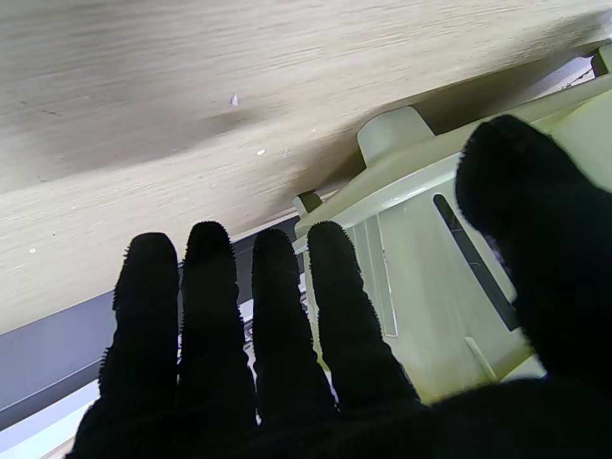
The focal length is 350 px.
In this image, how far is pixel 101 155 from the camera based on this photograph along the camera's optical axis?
0.139 m

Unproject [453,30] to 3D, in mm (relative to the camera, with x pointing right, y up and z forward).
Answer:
(75, 102, 185)

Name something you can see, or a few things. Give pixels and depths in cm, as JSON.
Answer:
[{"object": "rack", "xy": [434, 255], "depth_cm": 24.7}]

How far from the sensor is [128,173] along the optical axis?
0.166 meters

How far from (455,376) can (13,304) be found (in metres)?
0.399

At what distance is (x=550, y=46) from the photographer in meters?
0.302

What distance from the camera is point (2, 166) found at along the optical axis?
114mm

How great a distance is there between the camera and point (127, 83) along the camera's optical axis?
4.22 inches

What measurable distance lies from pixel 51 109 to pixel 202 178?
0.405 ft

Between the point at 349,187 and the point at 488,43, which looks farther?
the point at 349,187

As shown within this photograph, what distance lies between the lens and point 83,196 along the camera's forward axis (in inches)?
6.59

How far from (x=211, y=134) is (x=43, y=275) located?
220mm

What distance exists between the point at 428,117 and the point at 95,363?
1.927 feet

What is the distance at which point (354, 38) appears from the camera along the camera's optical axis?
14.7cm

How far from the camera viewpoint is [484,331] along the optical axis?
0.756ft

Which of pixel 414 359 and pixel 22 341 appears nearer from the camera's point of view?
pixel 414 359

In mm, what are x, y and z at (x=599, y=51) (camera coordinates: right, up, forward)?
(309, 188, 393)

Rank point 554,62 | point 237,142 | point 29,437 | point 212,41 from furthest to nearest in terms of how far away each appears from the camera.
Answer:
1. point 29,437
2. point 554,62
3. point 237,142
4. point 212,41
